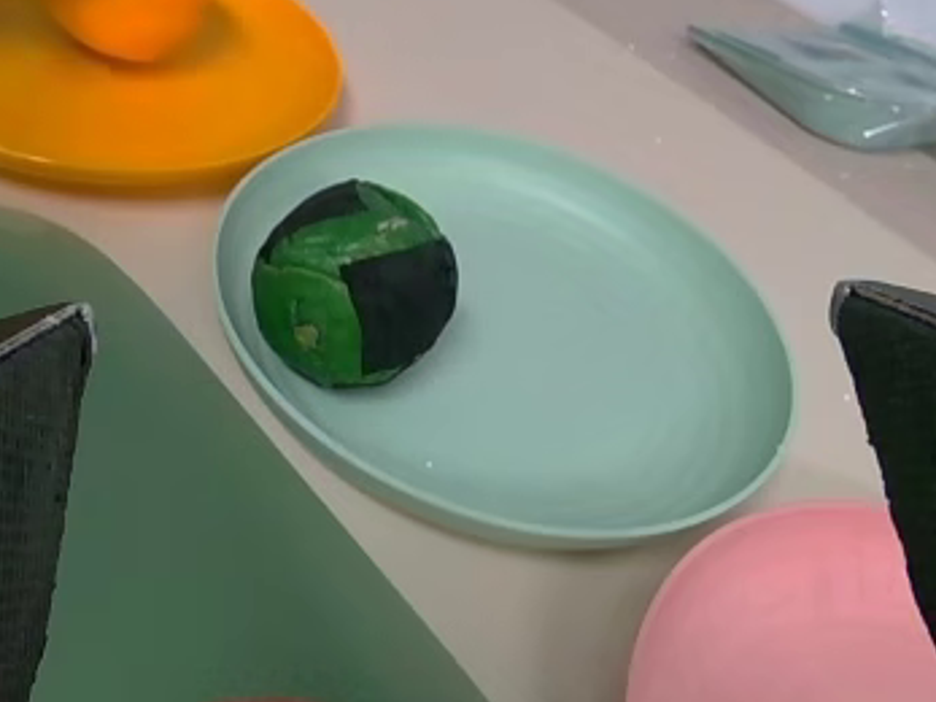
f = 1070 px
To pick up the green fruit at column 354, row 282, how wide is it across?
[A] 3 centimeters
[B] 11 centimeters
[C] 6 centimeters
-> [C] 6 centimeters
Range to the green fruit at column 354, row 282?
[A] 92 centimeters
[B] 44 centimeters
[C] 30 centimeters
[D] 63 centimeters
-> [C] 30 centimeters
